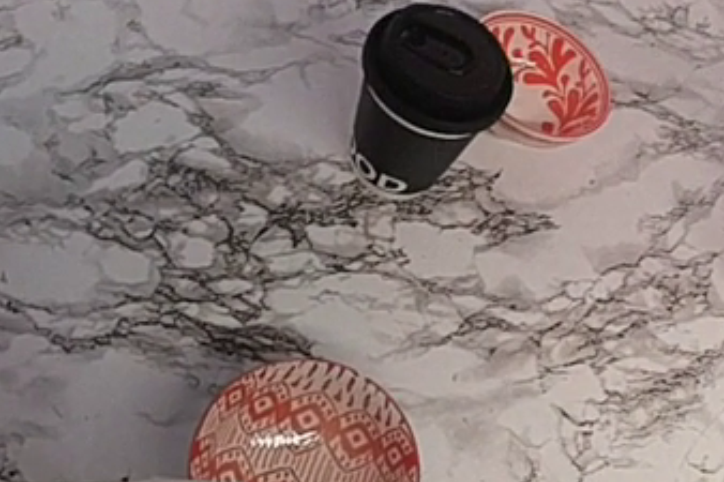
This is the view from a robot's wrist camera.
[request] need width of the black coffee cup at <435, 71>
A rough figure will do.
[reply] 3 inches
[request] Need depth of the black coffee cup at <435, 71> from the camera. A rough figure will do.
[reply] 15 inches
